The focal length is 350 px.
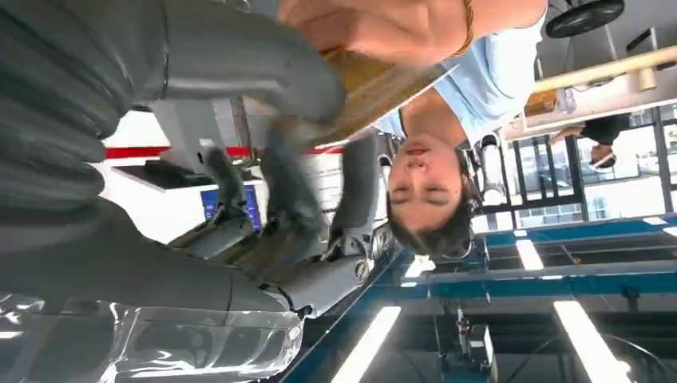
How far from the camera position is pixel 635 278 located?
336.6 cm

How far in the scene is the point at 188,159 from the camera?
127.9 centimetres

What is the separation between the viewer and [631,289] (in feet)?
11.156

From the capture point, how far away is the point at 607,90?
238.9 centimetres
